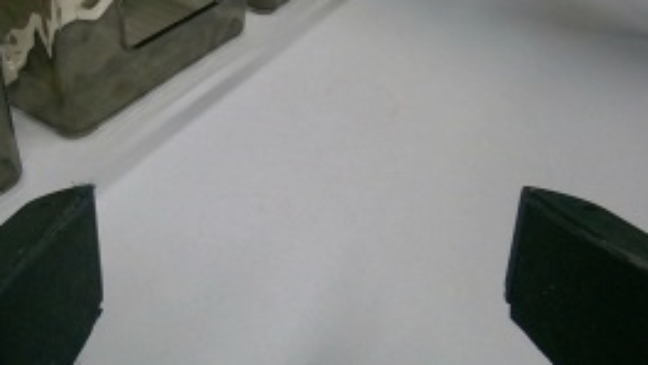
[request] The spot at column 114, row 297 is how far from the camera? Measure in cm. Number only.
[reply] 18.1
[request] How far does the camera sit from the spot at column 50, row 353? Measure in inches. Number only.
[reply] 3.0
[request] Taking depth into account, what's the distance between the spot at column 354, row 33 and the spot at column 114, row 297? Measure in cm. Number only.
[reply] 25.1
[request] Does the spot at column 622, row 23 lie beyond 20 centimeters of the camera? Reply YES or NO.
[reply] YES
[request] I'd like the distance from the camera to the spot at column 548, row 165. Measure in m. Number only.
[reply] 0.293
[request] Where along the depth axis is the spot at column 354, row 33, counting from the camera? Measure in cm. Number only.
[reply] 36.5
